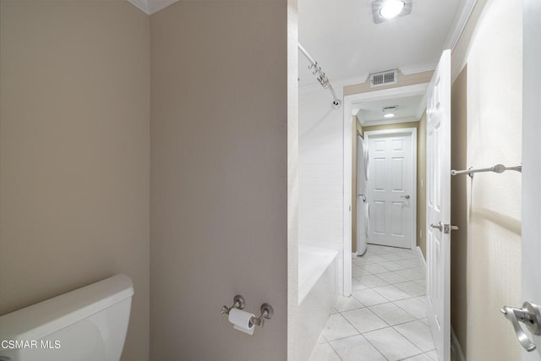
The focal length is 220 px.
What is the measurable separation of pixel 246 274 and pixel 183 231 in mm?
439

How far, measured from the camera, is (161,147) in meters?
1.27

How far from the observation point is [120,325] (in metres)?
0.98

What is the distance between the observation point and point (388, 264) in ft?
11.0

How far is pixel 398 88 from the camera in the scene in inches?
86.7

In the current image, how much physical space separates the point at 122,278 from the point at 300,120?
223cm

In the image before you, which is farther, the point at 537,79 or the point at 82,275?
the point at 82,275

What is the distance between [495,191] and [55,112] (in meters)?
1.97

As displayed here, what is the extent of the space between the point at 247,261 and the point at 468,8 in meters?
1.89

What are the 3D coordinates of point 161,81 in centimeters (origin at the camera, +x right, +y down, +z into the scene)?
(-63, -57, 128)

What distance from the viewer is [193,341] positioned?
45.9 inches

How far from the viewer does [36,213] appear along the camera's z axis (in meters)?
0.88

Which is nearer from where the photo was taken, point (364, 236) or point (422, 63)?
point (422, 63)

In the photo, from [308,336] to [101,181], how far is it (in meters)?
1.64

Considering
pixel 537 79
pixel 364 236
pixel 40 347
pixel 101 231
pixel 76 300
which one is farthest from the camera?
pixel 364 236

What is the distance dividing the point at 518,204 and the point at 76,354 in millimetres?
1766

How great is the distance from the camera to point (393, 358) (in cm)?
159

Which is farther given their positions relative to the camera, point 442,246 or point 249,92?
point 442,246

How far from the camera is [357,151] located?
3.70 meters

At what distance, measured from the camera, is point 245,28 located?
3.28ft

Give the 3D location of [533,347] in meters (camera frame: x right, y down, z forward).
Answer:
(0.56, 0.36, 0.47)

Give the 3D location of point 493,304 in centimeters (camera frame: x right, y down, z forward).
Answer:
(105, 58, 104)

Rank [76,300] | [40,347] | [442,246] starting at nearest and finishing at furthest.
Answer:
[40,347] → [76,300] → [442,246]
